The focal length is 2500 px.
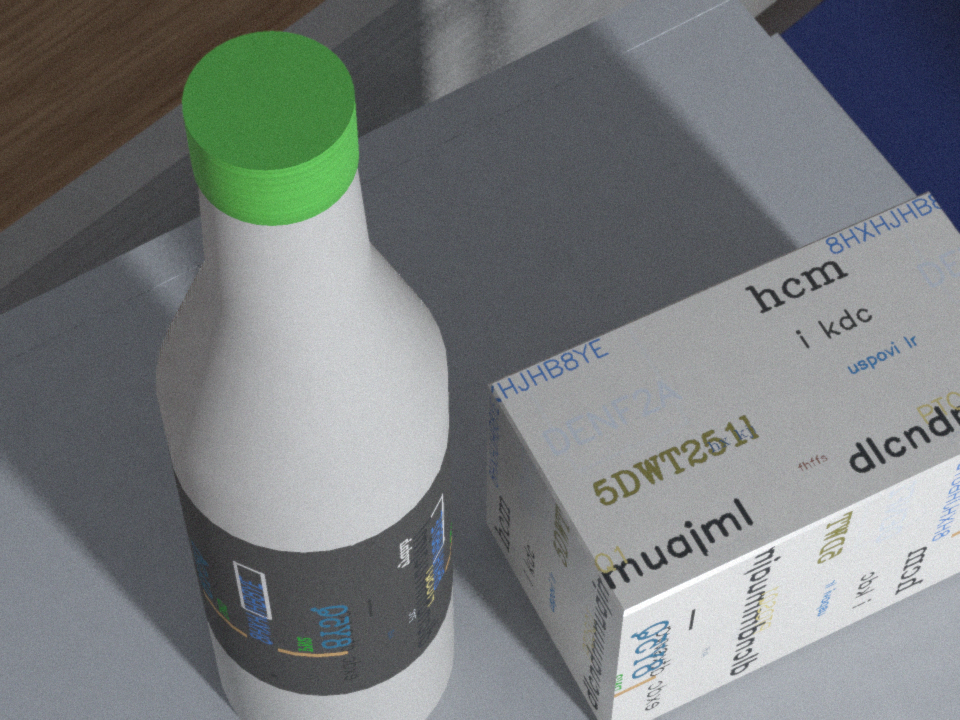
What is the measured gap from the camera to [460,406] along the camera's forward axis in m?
0.668

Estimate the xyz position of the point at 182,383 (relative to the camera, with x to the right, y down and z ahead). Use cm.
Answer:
(-5.9, 0.5, 49.6)

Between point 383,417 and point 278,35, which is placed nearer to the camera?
point 278,35

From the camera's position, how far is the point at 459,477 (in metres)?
0.657

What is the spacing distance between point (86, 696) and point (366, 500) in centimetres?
15.3

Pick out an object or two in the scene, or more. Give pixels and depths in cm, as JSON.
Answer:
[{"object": "bottle", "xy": [306, 407], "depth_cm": 48.3}]

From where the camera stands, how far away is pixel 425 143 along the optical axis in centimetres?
71.2

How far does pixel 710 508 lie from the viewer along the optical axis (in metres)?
0.569

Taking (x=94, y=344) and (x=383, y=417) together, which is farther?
(x=94, y=344)

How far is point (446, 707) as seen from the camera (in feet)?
2.046

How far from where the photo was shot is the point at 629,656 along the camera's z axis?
57.8 cm

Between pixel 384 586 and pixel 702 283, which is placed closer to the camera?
pixel 384 586

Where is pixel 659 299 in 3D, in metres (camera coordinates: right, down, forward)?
(0.049, -0.017, 0.685)

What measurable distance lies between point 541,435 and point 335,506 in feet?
0.292

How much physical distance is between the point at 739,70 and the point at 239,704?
0.243 m

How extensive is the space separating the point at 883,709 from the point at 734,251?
14.0 cm

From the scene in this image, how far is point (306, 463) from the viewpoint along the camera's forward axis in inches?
19.37

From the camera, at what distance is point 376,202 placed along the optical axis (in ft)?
2.302
